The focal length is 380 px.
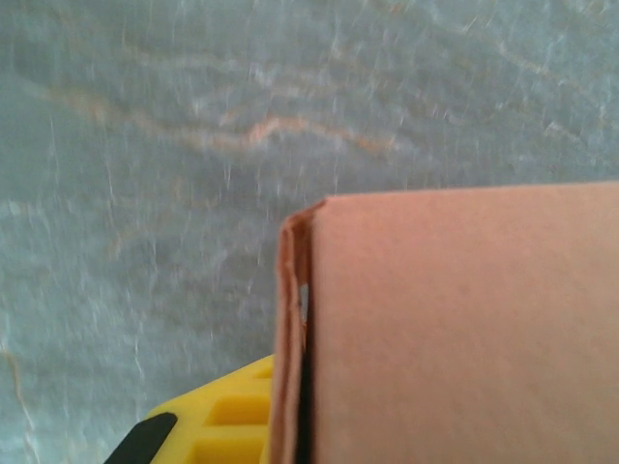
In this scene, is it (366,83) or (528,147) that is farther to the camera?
(528,147)

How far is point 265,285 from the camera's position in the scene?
18.4 cm

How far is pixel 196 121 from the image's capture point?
17.7 centimetres

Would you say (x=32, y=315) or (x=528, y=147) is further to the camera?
(x=528, y=147)

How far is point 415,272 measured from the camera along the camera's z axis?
65 mm

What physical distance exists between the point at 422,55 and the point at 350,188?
0.101 meters

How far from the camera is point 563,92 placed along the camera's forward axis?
0.281 metres

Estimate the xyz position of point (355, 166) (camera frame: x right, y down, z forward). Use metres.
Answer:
(0.028, -0.036, 0.208)

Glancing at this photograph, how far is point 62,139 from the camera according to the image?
6.14 inches

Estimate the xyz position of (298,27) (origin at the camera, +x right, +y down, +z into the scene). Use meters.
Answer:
(-0.003, -0.109, 0.201)

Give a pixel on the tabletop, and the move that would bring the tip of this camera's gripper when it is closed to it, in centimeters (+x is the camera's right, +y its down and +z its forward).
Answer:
[192,145], offset (-5.3, -7.5, 8.2)

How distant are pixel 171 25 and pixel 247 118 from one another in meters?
0.054

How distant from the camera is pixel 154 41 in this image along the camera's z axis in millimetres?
173

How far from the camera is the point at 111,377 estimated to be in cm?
15.6

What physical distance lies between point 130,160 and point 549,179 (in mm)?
270

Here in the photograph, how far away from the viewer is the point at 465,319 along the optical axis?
61 mm

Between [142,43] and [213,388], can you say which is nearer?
[213,388]

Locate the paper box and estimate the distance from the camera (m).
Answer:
(465, 319), 0.061 m

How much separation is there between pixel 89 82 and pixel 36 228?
65mm
